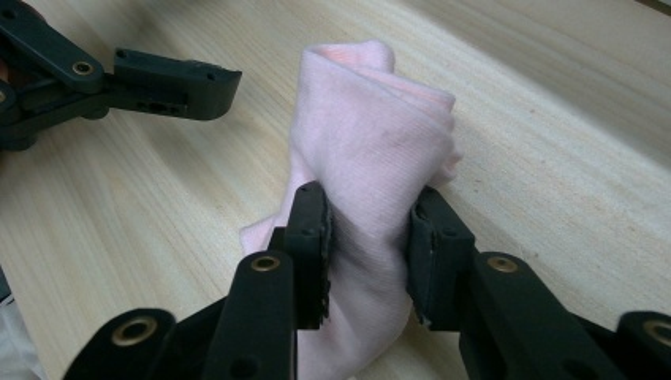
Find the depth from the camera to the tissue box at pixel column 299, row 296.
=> I can't find the tissue box in this picture.
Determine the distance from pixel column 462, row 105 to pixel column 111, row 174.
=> 0.171 meters
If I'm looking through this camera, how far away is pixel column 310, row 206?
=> 0.085 meters
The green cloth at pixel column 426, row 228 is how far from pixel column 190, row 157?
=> I can't spot any green cloth.
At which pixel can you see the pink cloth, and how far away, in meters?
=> column 372, row 135, 0.083 meters
